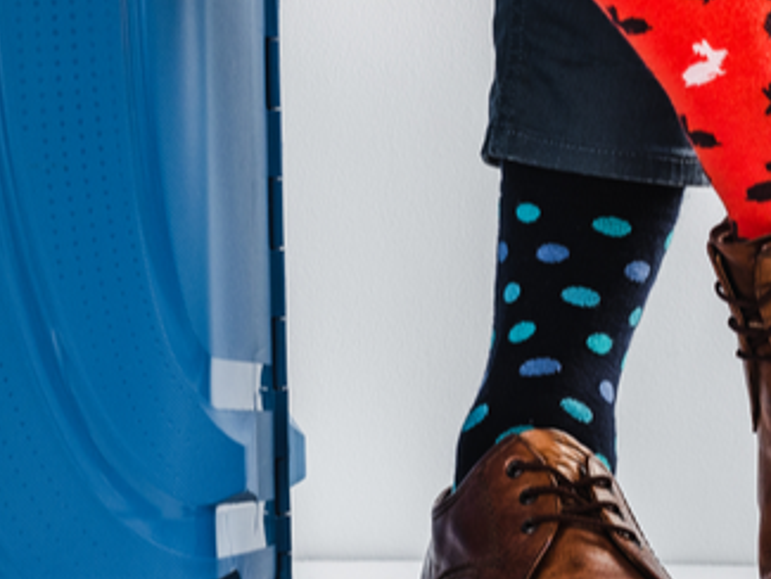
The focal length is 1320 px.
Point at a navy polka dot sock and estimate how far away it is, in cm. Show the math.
Location: (565, 304)
Opposite edges: (456, 482), (601, 179)
Size in pixels = √((601 − 456)² + (482 − 179)²) = 336 px
Real size ≈ 16.4 cm
Depth = focal length × real size / size in pixels = 1320 × 16.4 / 336 = 64.4 cm
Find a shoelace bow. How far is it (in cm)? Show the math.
Location: (572, 501)
Opposite edges: (508, 473), (636, 535)
Size in pixels = √((636 − 508)² + (535 − 473)²) = 142 px
Real size ≈ 6.0 cm
Depth = focal length × real size / size in pixels = 1320 × 6.0 / 142 = 55.8 cm
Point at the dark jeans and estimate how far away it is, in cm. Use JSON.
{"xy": [572, 74], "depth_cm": 65.0}
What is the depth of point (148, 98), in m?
0.550
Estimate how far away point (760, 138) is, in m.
0.527
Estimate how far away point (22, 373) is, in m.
0.562
